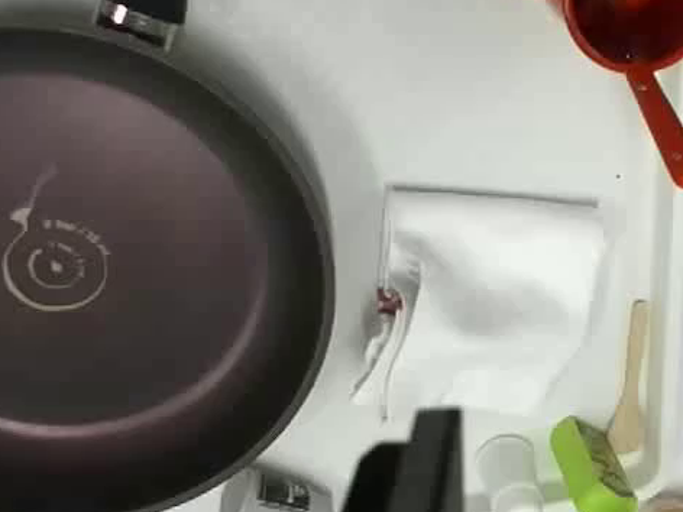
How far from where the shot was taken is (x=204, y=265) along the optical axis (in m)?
0.677

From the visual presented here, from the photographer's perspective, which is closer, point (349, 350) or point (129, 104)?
point (129, 104)

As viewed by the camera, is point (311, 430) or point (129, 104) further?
point (311, 430)

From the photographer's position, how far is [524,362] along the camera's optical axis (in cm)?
69.3

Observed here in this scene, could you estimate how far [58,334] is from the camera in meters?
0.690

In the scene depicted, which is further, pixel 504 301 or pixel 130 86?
pixel 504 301

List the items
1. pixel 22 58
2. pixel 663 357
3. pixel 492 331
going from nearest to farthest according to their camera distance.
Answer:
pixel 22 58 → pixel 492 331 → pixel 663 357

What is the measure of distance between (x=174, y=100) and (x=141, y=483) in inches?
9.67

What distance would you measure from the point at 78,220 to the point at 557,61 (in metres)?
0.299

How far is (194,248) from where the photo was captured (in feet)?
2.205

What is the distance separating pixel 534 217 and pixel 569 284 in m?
0.050

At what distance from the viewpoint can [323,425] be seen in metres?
0.741

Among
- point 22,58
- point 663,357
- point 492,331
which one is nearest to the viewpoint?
point 22,58

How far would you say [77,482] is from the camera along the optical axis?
0.703 meters

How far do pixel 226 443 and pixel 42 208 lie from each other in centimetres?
18.1

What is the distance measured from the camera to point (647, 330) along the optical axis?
729 millimetres

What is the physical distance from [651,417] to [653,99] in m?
0.308

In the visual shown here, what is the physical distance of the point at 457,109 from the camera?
2.149ft

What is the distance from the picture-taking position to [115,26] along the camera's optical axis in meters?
0.581

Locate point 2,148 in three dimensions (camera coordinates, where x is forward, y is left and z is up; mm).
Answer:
(642, 183, 58)

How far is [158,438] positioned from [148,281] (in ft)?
0.355

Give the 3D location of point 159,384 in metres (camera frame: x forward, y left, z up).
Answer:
(0.709, 0.113, -0.083)

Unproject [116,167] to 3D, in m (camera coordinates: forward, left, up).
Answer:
(0.649, 0.125, 0.050)
